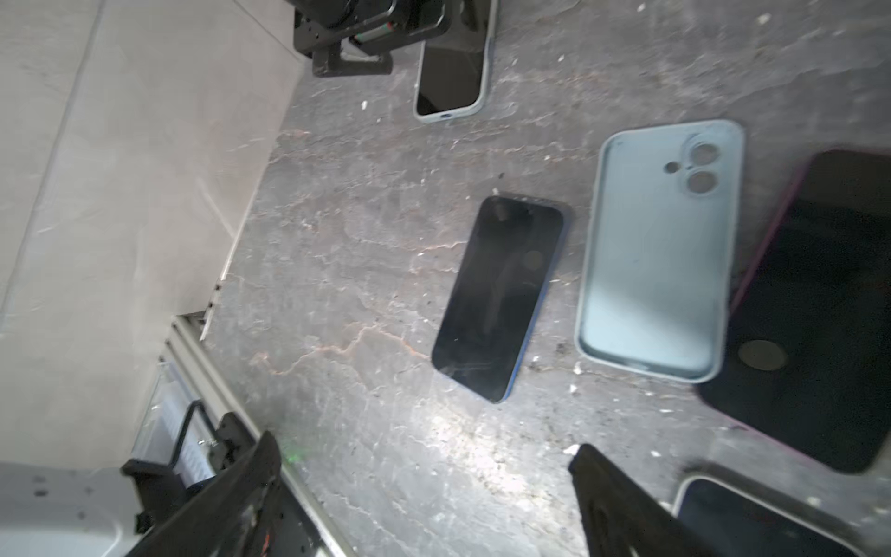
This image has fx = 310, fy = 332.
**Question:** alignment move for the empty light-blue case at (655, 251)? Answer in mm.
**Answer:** Right 155 mm, up 10 mm

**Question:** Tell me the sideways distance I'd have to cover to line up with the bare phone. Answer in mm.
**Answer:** Right 63 mm

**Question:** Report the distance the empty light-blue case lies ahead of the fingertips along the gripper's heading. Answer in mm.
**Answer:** About 129 mm

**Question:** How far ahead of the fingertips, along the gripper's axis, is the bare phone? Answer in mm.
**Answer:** About 152 mm

